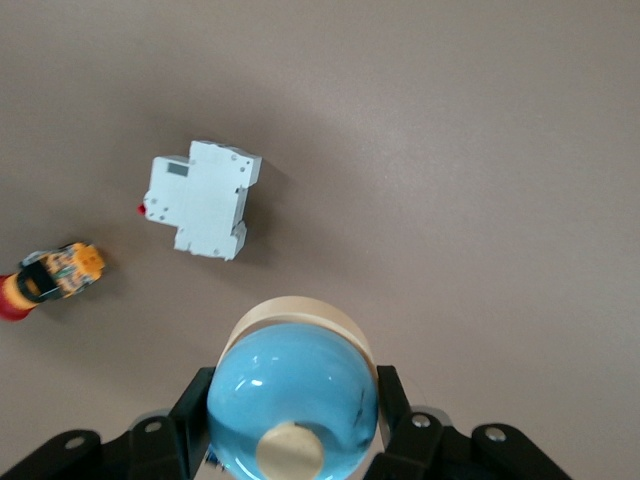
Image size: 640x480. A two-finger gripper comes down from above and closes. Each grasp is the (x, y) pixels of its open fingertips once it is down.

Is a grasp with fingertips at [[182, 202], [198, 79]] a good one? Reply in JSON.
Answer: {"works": false, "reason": "finger_hits_object"}

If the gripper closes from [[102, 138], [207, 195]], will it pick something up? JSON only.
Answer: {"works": false, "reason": "finger_hits_object"}

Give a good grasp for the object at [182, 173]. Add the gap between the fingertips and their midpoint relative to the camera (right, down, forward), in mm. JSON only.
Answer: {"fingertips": [[144, 179], [262, 203]], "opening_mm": 89, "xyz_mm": [-89, -38, 289]}

